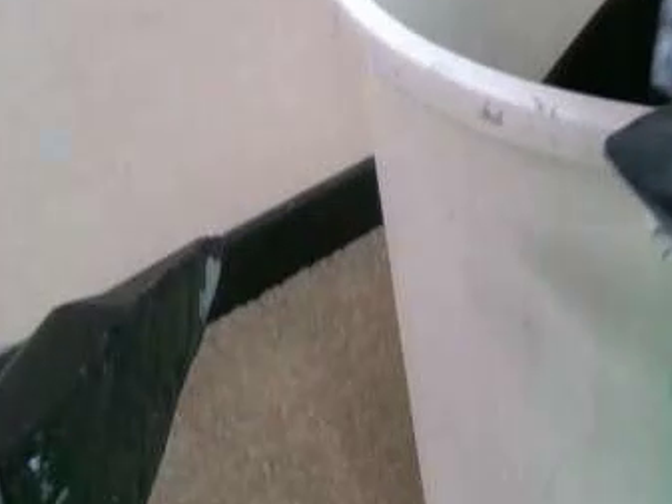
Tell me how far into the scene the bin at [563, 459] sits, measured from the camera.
22.3 cm
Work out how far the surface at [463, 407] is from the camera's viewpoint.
24.9 cm
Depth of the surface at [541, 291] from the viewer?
19.3 cm
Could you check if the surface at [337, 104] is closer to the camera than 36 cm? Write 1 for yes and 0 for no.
0
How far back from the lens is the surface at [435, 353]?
25.1 cm
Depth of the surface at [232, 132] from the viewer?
49.5 cm
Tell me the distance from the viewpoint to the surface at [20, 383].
8.9 cm
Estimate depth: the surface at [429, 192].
20.8 cm
